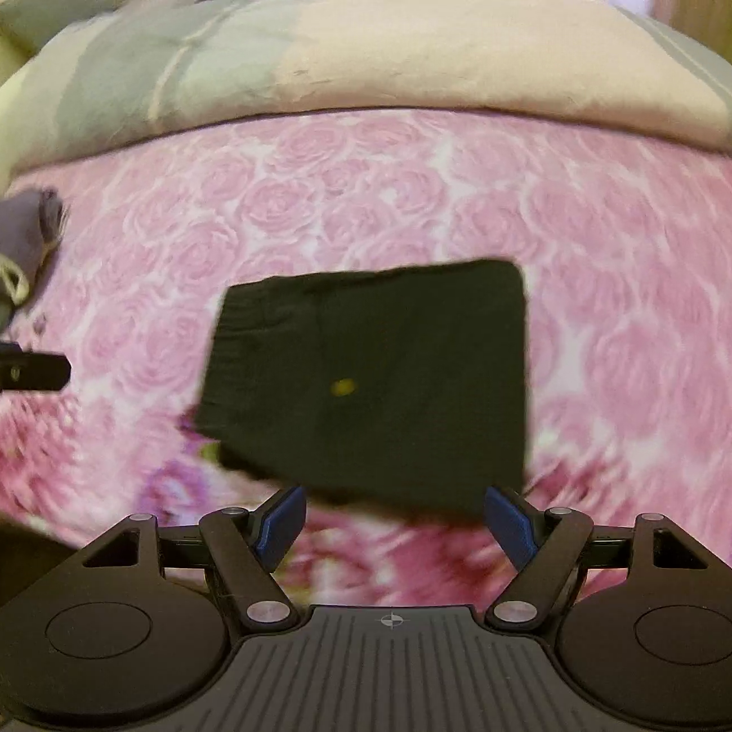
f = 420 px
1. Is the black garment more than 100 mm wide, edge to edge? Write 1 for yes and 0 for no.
1
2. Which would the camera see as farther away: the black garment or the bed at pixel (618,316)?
The bed
